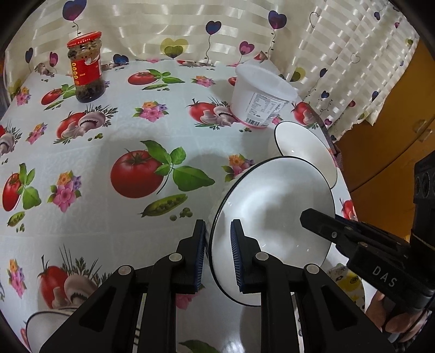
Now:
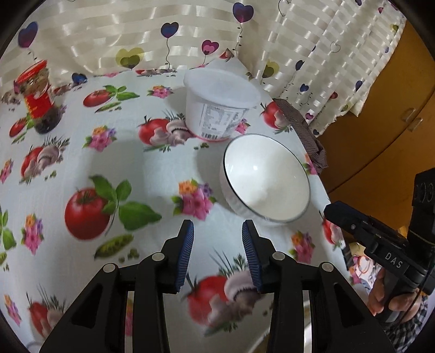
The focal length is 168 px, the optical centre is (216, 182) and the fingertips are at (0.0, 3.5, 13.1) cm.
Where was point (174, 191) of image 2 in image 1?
[225, 162]
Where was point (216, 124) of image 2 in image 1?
[260, 112]
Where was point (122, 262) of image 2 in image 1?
[173, 222]
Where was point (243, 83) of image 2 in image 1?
[282, 81]
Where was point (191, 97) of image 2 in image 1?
[241, 86]
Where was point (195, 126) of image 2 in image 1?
[240, 113]
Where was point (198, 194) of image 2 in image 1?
[245, 167]
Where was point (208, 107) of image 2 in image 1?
[257, 95]
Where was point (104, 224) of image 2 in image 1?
[157, 184]
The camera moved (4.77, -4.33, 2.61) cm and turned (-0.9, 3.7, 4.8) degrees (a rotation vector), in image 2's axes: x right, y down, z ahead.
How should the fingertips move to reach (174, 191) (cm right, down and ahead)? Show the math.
Match in image 1: (225, 162)
Lens distortion: small
Without the rotation = (225, 162) rotated by (0.9, -3.7, -4.8) degrees = (212, 159)
Disparity in x = 212 - 174 = 38 px
Pixels from centre = 212 - 216 = -4 px
Depth = (focal length · move right - pixels from centre · move ahead) / disparity = (168 · 4.77 - (-4) · 2.61) / 38 = (801.36 - (-10.44)) / 38 = 811.8 / 38 = 21.4 cm
Right of the camera ≈ -5.4 cm
Down from the camera ≈ 1.3 cm
Offset = (right, down, depth) - fingertips = (-5.4, 1.3, 21.4) - (0.0, 3.5, 13.1) = (-5.4, -2.2, 8.3) cm
If I closed now, would that point be between the fingertips? no
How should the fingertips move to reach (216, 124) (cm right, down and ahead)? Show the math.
Match in image 1: (260, 112)
Lens distortion: too large to triangulate
Depth ≈ 23.0 cm
Right of the camera ≈ 0.0 cm
Down from the camera ≈ -8.2 cm
Offset = (right, down, depth) - fingertips = (0.0, -8.2, 23.0) - (0.0, 3.5, 13.1) = (0.0, -11.7, 9.9) cm
If I closed now, would that point be between the fingertips? no
